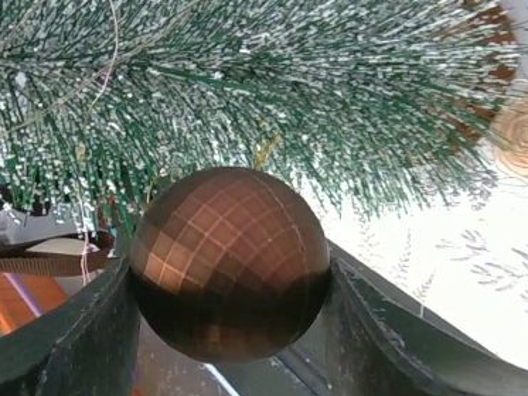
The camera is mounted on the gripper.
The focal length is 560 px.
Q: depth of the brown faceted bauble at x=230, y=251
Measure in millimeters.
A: The distance from the camera to the brown faceted bauble at x=230, y=251 is 118 mm.
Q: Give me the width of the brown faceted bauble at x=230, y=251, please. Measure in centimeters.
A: In reality, the brown faceted bauble at x=230, y=251 is 4.5 cm wide.
